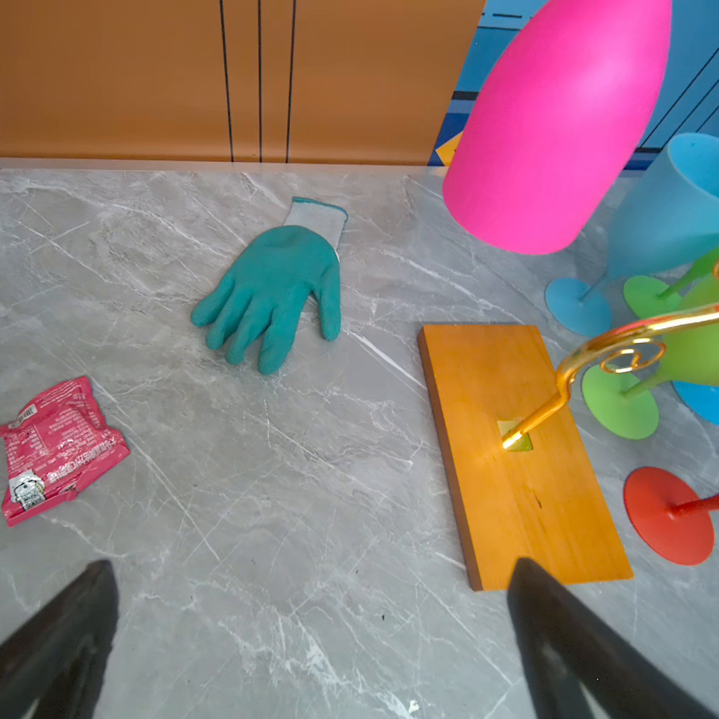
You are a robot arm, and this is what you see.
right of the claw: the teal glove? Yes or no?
No.

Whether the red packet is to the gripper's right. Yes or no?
No.

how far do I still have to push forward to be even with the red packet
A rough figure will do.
0.18 meters.

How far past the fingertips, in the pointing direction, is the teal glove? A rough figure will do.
0.34 meters.

